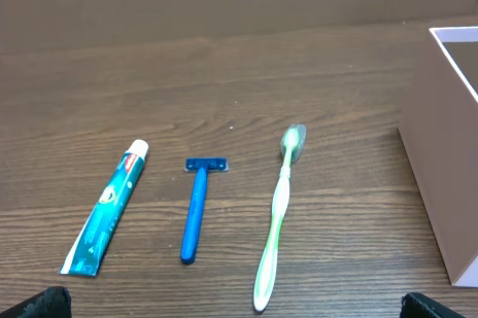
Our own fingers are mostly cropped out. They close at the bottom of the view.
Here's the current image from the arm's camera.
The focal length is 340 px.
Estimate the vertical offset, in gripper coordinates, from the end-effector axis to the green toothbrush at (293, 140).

30mm down

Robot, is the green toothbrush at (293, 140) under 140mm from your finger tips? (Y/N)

N

